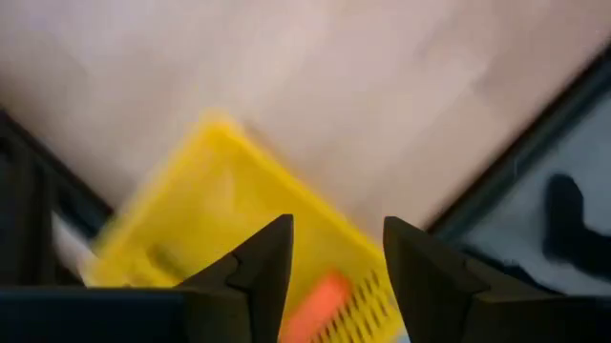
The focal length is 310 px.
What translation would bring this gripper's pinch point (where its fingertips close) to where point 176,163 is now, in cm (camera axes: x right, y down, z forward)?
(-7.8, -2.5, 4.8)

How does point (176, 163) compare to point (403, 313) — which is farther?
point (176, 163)

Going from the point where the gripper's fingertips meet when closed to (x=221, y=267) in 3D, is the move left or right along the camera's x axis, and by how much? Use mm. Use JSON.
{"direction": "left", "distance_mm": 29}

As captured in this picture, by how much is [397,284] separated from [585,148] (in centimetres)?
22.3

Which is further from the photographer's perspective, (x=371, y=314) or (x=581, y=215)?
(x=581, y=215)

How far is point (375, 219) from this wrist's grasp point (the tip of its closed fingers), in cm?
12.1

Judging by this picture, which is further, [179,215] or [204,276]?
[179,215]

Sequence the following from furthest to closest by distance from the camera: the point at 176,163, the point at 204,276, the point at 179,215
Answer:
the point at 179,215, the point at 176,163, the point at 204,276

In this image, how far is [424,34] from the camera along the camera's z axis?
21.3 cm

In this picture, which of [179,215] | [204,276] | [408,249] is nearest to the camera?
[204,276]

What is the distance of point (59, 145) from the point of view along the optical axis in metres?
0.211

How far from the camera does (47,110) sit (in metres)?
0.209

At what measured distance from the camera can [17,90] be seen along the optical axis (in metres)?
0.207

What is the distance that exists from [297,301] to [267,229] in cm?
15.3

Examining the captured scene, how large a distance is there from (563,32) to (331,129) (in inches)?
7.00

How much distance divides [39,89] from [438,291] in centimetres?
26.7

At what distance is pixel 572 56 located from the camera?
21.8 centimetres

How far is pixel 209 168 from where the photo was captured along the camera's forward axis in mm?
200

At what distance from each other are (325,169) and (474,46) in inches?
5.35

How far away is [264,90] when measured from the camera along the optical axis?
0.698ft

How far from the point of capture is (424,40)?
0.699 feet

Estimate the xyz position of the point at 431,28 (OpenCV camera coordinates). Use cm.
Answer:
(8.5, -10.2, 21.3)

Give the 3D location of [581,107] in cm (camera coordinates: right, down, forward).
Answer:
(19.6, -4.9, 21.9)

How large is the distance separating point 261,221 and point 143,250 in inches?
2.97

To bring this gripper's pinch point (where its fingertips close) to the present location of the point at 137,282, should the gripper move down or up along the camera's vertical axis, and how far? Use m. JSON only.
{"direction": "down", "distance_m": 0.040}

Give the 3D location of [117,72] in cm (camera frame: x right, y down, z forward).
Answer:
(-13.0, -6.9, 20.8)

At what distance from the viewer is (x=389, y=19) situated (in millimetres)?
211
